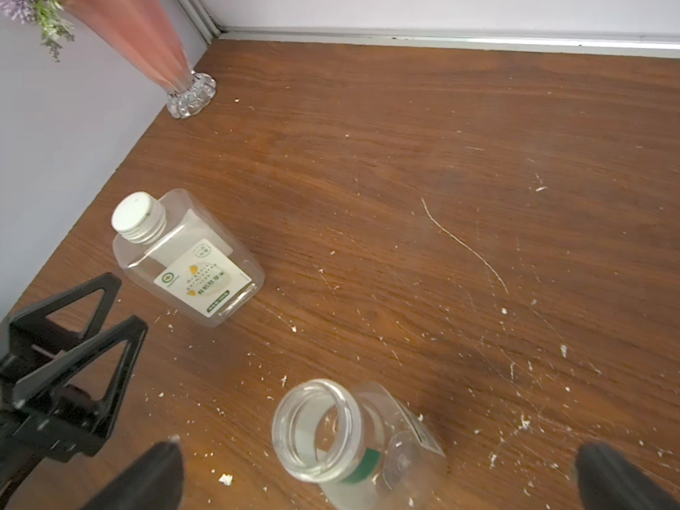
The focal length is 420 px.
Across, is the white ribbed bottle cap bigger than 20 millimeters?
yes
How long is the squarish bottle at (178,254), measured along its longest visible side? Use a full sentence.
Based on the photo, the length of the squarish bottle at (178,254) is estimated at 162 millimeters.
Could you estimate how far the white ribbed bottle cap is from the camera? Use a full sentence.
In this image, the depth of the white ribbed bottle cap is roughly 360 millimeters.
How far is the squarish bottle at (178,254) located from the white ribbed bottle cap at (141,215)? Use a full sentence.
The real-world distance between the squarish bottle at (178,254) and the white ribbed bottle cap at (141,215) is approximately 47 millimeters.
